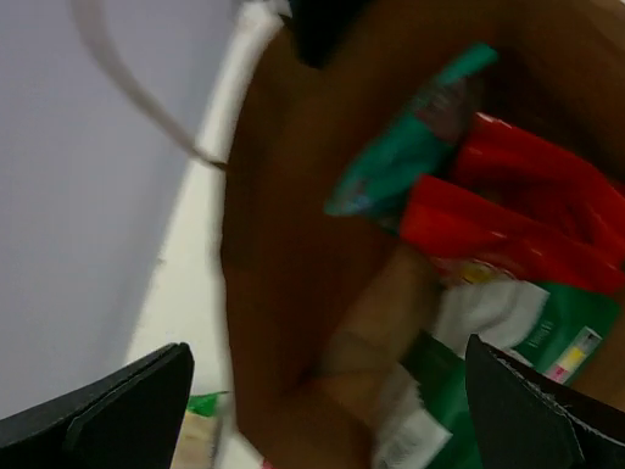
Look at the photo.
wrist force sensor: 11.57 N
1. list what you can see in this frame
A brown box, some red, teal and green-white packets, a pale surface outside the box, and dark gripper fingers at the edges.
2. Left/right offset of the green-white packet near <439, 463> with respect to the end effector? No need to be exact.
Right 54 millimetres.
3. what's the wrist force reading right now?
11.57 N
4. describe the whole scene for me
The wrist camera is looking down into an open brown box holding several crinkled packets. The gripper's dark fingers poke in at the bottom of the frame. Outside the box on the left are a pale surface and a greyish area, with a bit of something green near the bottom.
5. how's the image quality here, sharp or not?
It's dim and blurry, with soft edges and no readable print on the packets.
